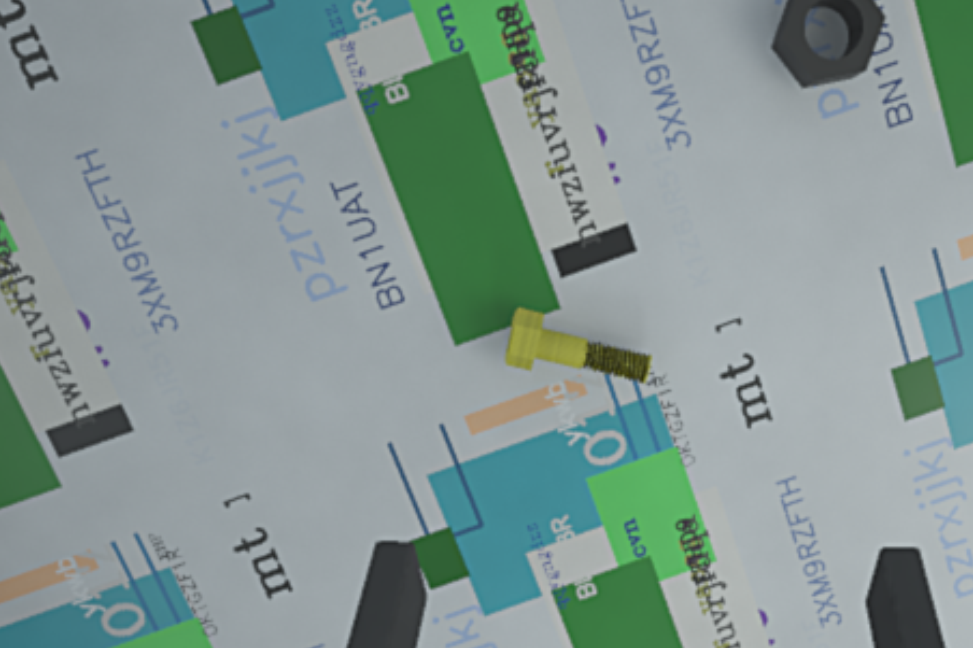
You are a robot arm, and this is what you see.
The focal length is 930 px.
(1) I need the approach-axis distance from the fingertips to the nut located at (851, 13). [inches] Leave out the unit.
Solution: 9.8
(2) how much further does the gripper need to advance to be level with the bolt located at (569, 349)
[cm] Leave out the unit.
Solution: 17.3
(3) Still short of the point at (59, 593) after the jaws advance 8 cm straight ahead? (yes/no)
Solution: Yes
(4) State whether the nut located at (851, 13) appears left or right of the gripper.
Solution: right
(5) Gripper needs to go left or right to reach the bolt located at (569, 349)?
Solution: left
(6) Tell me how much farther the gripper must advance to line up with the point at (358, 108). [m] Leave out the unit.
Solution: 0.225
